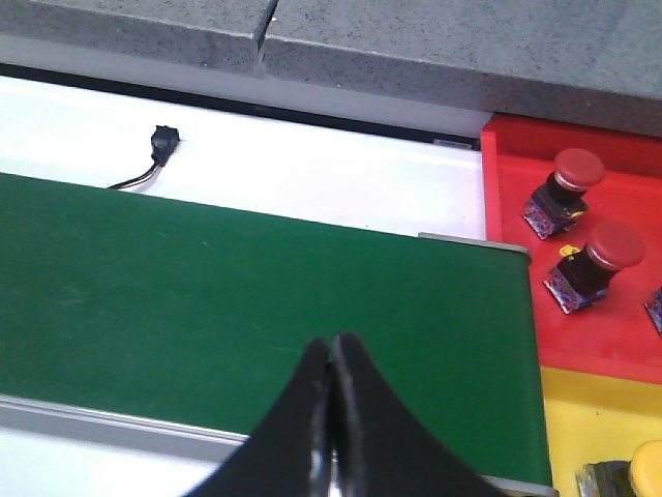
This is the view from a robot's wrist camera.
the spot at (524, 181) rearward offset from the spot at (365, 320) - 17.2 centimeters.
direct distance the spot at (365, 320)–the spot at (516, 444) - 10.5 centimeters.
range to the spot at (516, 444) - 27.5 centimeters.
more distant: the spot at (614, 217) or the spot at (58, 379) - The spot at (614, 217).
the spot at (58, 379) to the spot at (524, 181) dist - 41.2 centimeters.
